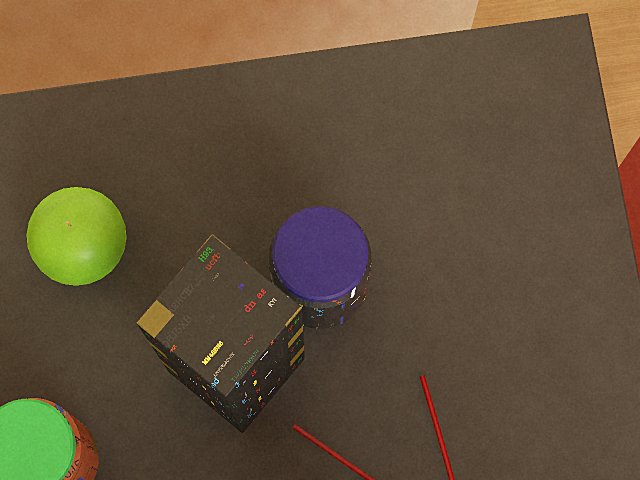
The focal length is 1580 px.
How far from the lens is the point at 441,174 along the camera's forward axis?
1.295m

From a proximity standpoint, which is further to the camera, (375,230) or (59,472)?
(375,230)

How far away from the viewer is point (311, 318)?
1218 millimetres

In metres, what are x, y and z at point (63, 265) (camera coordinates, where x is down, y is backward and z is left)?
(0.020, -1.216, 0.197)

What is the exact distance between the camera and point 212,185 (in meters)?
1.293

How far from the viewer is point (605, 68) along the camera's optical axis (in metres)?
2.266

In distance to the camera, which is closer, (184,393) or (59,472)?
(59,472)

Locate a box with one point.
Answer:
(226, 333)

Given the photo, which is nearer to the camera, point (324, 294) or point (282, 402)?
point (324, 294)

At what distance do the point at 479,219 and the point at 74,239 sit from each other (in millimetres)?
327

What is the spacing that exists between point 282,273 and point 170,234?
0.160 meters

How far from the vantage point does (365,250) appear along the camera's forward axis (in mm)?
1162

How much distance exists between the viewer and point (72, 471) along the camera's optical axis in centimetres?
114.0

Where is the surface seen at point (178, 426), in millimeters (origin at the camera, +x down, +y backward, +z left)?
(147, -1249, 112)

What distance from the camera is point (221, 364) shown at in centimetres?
102.6

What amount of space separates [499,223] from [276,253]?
219 mm

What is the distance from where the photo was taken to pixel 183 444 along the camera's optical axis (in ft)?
4.087

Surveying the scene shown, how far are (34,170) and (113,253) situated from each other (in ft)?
0.395
